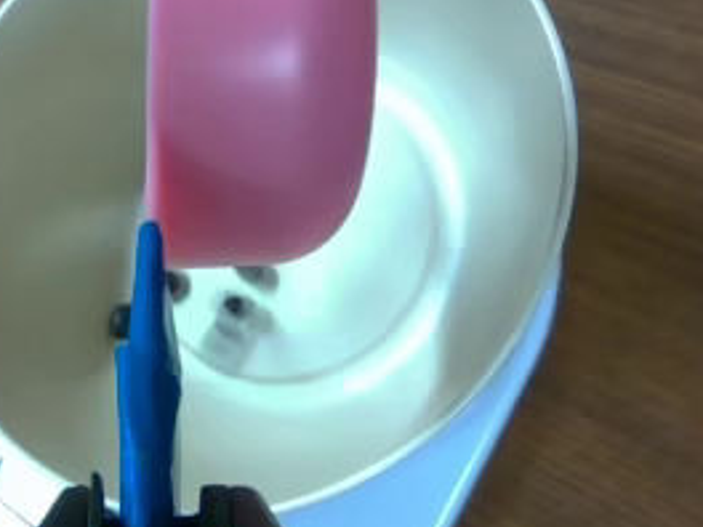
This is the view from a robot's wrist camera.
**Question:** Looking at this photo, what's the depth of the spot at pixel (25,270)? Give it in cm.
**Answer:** 24.7 centimeters

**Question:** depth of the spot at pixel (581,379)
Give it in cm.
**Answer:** 27.3 centimeters

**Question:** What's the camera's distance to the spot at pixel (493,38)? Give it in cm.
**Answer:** 21.5 centimeters

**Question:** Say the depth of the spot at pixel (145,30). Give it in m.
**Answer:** 0.257 meters

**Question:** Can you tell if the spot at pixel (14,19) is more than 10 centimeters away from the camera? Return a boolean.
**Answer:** true

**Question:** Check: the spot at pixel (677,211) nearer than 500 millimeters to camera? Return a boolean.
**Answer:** true

